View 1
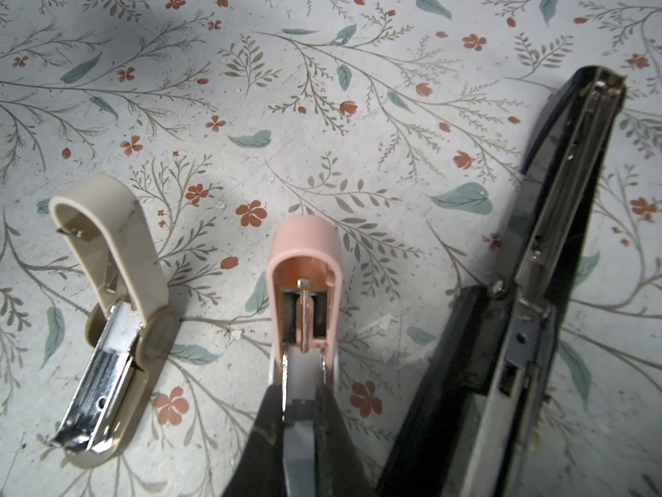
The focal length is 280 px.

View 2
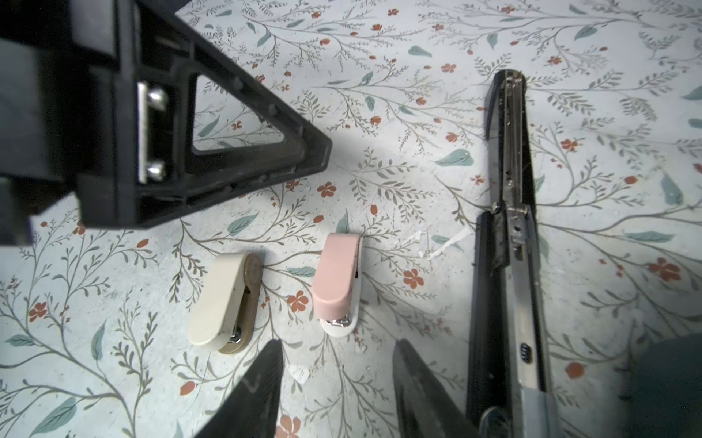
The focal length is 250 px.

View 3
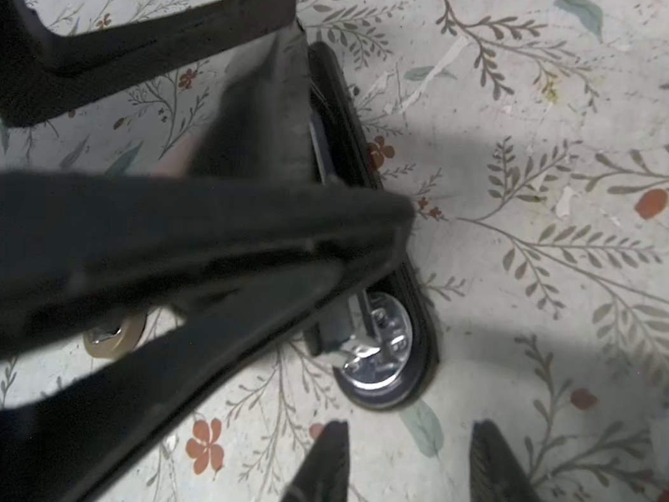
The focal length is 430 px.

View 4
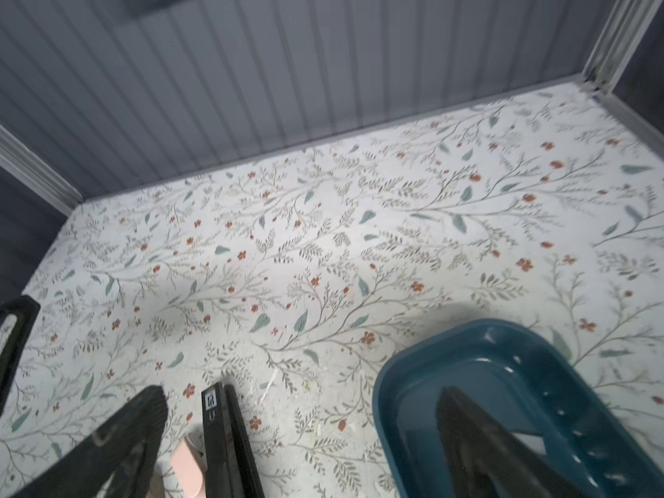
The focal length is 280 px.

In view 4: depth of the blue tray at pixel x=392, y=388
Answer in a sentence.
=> The picture puts the blue tray at pixel x=392, y=388 at a depth of 30.0 centimeters.
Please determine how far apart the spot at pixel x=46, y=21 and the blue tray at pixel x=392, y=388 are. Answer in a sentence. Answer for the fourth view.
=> Going straight from the spot at pixel x=46, y=21 to the blue tray at pixel x=392, y=388 covers 73.6 centimeters.
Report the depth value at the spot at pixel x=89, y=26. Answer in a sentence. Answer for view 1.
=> The camera is separated from the spot at pixel x=89, y=26 by 19.9 centimeters.
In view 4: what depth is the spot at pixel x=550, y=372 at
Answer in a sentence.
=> In camera coordinates, the spot at pixel x=550, y=372 has a depth of 26.7 centimeters.
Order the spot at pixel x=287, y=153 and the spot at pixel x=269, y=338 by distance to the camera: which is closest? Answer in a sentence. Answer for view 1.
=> Of the spot at pixel x=287, y=153 and the spot at pixel x=269, y=338, the one in front from the camera's view is the spot at pixel x=269, y=338.
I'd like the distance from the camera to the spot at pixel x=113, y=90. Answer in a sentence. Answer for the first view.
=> The depth at the spot at pixel x=113, y=90 is 17.9 centimeters.
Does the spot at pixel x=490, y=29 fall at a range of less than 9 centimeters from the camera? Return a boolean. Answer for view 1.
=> False
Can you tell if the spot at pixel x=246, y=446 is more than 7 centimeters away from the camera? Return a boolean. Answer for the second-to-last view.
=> True
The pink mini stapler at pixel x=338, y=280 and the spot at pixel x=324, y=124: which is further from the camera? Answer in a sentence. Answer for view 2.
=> Comparing the pink mini stapler at pixel x=338, y=280 with the spot at pixel x=324, y=124, the object at greater depth is the spot at pixel x=324, y=124.
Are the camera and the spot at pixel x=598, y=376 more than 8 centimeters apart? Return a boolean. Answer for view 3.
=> True
